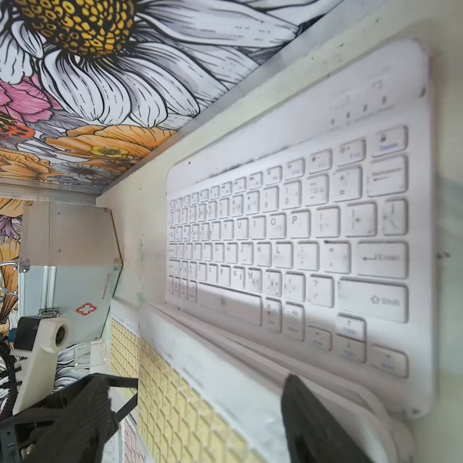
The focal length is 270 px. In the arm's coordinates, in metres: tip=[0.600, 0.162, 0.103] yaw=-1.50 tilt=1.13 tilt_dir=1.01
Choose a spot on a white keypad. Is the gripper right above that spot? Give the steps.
White keypad: pixel (295, 242)
Where the gripper would land: (343, 350)
Error right in the picture: about -0.027 m
Error up in the picture: about 0.053 m
Picture right, in the arm's axes = (cos(yaw), sin(yaw)) = (cos(-1.50), sin(-1.50)) = (0.071, -0.997)
Picture up, in the arm's axes = (-sin(yaw), cos(yaw)) = (0.997, 0.071)
Move = error right * picture right + error up * picture up = -0.027 * (0.071, -0.997) + 0.053 * (0.997, 0.071) = (0.051, 0.031) m
Target = tip + move = (0.600, 0.162) + (0.051, 0.031) = (0.651, 0.193) m
Distance to move = sqrt(0.051^2 + 0.031^2) = 0.060 m
Lined up (within 0.02 m)? 0.060 >= 0.02, so no
